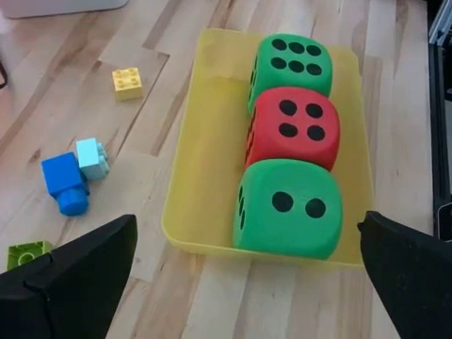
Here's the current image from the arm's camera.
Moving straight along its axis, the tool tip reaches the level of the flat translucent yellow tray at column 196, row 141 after 25.7 cm.
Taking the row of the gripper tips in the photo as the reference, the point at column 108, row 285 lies below it.
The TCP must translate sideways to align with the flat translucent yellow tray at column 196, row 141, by 3.7 cm left.
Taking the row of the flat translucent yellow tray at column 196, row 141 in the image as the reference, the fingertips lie below it.
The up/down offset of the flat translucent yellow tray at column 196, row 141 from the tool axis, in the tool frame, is 3.4 cm down.
